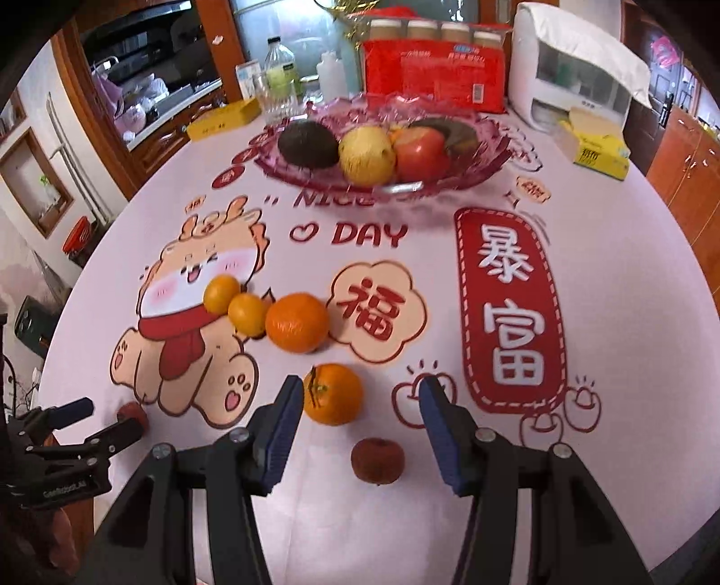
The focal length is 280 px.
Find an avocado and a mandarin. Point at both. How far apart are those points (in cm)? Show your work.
Avocado: at (308, 144), depth ≈ 24.0 cm
Mandarin: at (333, 394), depth ≈ 15.1 cm
Offset across the image ≈ 21.9 cm
Depth offset = 24.0 − 15.1 = 8.9 cm
Total distance = √(offset across the image² + depth offset²) = √(21.9² + 8.9²) = 23.6 cm
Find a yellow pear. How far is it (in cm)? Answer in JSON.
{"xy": [367, 155], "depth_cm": 23.4}
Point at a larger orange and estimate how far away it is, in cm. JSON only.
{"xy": [297, 322], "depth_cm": 17.5}
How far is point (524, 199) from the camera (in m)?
0.268
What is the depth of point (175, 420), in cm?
17.9
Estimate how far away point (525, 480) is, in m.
0.061
